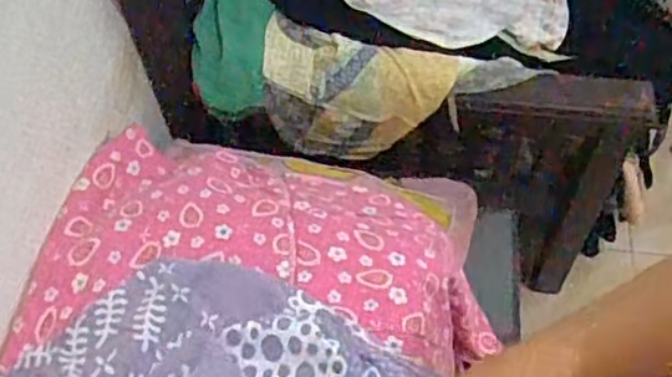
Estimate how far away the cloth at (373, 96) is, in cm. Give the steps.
Edge pixels: (263, 48), (451, 93)
Actual size ≈ 25.9 cm
Size in pixels = √((451 - 263)² + (93 - 48)²) = 193 px
Focal length ≈ 750 px
Distance = focal length · actual size / size in pixels = 750 · 25.9 / 193 = 100.6 cm
